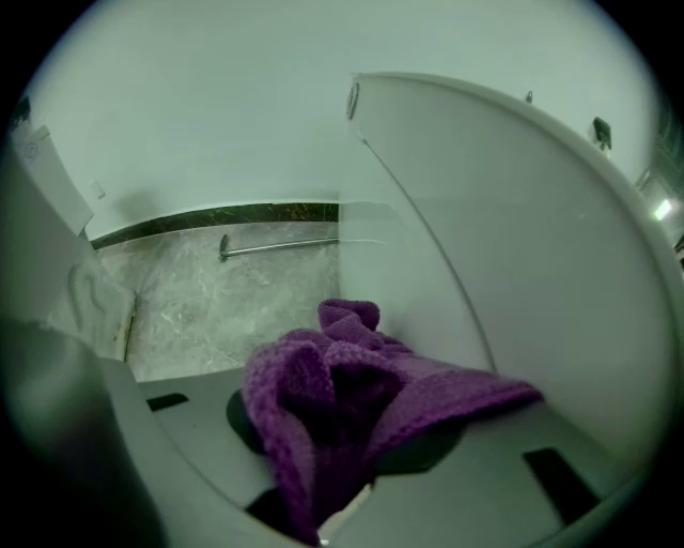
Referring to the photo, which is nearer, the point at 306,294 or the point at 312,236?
the point at 306,294

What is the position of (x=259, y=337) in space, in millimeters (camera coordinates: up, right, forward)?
(-183, -249, 425)

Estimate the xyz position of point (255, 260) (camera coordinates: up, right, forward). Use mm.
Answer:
(54, -325, 552)

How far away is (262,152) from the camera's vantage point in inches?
16.34

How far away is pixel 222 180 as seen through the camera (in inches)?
17.96

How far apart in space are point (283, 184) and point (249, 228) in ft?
0.812

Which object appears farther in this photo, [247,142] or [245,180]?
[245,180]

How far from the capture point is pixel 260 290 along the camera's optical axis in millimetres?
498

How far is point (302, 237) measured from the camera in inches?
25.40

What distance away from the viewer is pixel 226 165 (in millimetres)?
415

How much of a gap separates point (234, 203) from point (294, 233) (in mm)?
279

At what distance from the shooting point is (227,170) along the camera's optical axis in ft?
1.417

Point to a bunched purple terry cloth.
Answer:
[345, 391]

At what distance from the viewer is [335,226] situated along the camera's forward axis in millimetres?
698

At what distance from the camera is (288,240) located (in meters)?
0.623

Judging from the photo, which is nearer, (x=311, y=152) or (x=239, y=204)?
(x=311, y=152)

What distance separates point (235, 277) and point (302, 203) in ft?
1.247

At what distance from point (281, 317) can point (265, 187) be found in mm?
471
